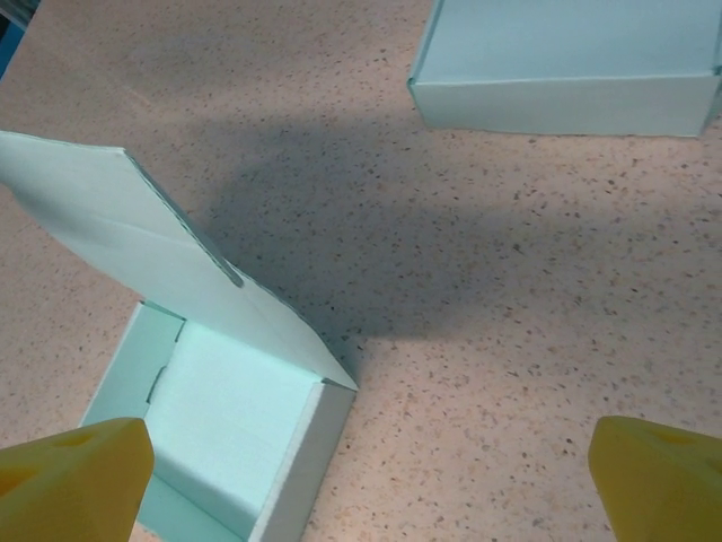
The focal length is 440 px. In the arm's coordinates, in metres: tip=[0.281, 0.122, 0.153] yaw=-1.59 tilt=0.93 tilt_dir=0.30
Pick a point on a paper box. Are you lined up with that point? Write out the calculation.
Paper box: at (527, 67)
Going straight down, the gripper lands at: (482, 454)
Gap right in the picture ≈ 0.051 m
Gap up in the picture ≈ 0.185 m
Picture right, in the arm's axes = (cos(yaw), sin(yaw)) = (cos(-1.59), sin(-1.59)) = (-0.019, -1.000)
Picture up, in the arm's axes = (-sin(yaw), cos(yaw)) = (1.000, -0.019)
Move = gap right × picture right + gap up × picture up = 0.051 × (-0.019, -1.000) + 0.185 × (1.000, -0.019) = (0.184, -0.055) m
New position = tip + move = (0.281, 0.122) + (0.184, -0.055) = (0.465, 0.067) m
Distance to move = √(0.184² + (-0.055)²) = 0.192 m
Lined up (within 0.02 m)? 0.192 ≥ 0.02, so no
